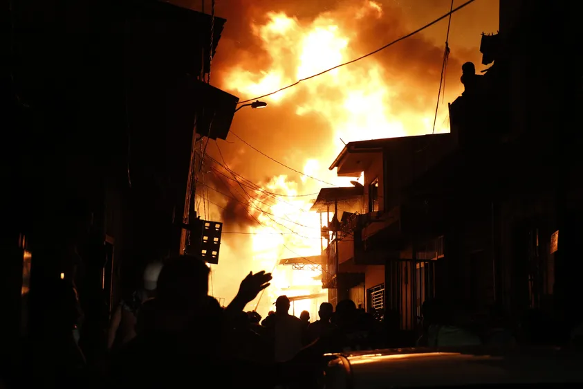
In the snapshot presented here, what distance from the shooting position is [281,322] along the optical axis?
29.7ft

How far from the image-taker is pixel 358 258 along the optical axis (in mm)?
23734

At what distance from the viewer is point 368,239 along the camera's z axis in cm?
2158

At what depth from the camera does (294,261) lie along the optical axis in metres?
37.1

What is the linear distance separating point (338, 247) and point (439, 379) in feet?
85.8

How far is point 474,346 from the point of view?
380cm

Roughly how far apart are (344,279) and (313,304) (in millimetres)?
16262

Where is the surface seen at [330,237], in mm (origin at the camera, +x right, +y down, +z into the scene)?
(2008, 2202, 35344)

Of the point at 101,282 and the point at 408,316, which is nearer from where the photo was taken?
the point at 101,282

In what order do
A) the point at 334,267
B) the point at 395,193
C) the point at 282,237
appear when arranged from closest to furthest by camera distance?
the point at 395,193 → the point at 334,267 → the point at 282,237

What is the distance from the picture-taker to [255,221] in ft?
125

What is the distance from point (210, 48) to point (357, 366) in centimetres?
1518

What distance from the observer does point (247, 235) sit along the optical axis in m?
54.2

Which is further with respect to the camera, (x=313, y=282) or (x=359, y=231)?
(x=313, y=282)

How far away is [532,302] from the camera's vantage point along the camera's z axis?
38.8 ft

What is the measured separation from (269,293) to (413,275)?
46421 millimetres

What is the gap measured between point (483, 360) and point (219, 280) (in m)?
62.0

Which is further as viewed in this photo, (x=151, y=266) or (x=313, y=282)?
(x=313, y=282)

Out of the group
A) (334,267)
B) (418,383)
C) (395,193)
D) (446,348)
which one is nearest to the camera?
(418,383)

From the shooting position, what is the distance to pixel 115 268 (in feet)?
41.7

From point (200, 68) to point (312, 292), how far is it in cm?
3503

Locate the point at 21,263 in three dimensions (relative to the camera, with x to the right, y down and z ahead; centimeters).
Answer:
(-254, 65, 652)

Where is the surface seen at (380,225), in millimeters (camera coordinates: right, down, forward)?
(2482, 863, 19453)
